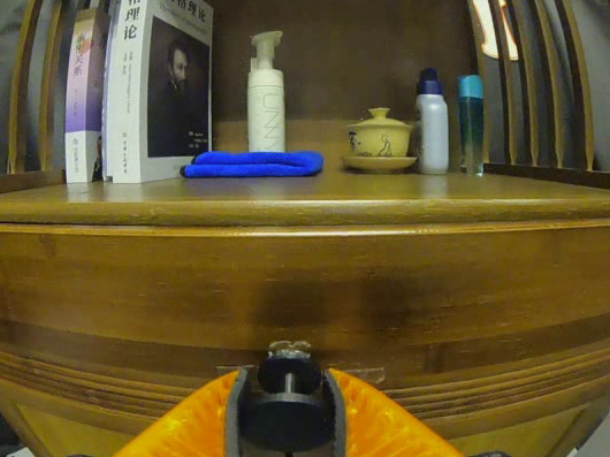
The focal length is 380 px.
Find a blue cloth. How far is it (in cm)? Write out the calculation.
Position in the image: (215, 164)
Opposite edges: (186, 164), (321, 162)
Apparent span = √((321 - 186)² + (164 - 162)²) = 135 px
True span ≈ 14.3 cm
Distance = focal length · true span / apparent span = 380 · 14.3 / 135 = 40.3 cm
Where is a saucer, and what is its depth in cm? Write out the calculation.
Position in the image: (374, 164)
Opposite edges: (344, 163), (411, 164)
Apparent span = √((411 - 344)² + (164 - 163)²) = 67 px
True span ≈ 7.8 cm
Distance = focal length · true span / apparent span = 380 · 7.8 / 67 = 44.2 cm
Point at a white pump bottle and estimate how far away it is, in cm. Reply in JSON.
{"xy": [267, 81], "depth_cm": 40.9}
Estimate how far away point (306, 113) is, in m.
0.52
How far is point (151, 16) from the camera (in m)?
0.31
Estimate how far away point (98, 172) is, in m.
0.39
